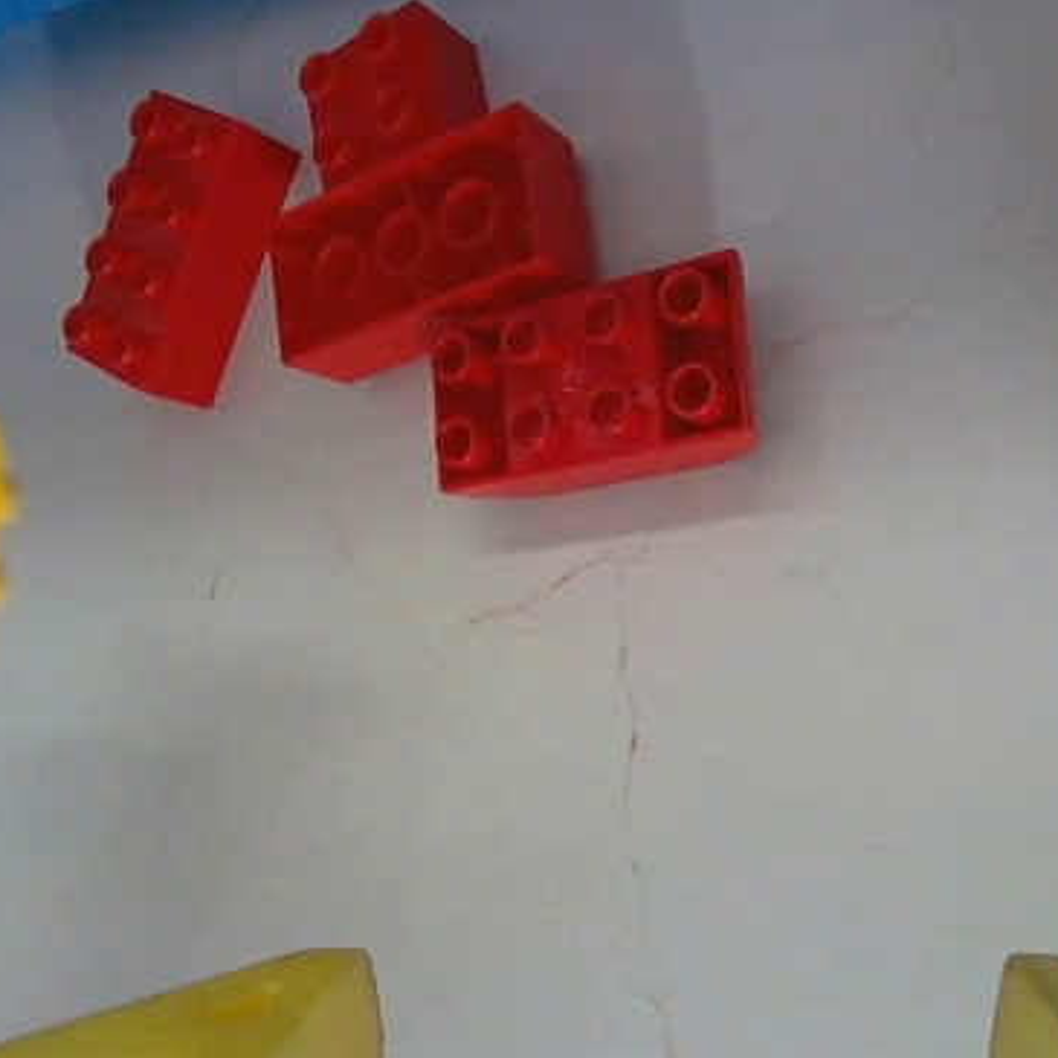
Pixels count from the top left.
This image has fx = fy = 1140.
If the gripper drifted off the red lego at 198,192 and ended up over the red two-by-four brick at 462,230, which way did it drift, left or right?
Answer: right
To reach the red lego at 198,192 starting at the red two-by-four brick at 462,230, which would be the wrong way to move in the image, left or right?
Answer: right
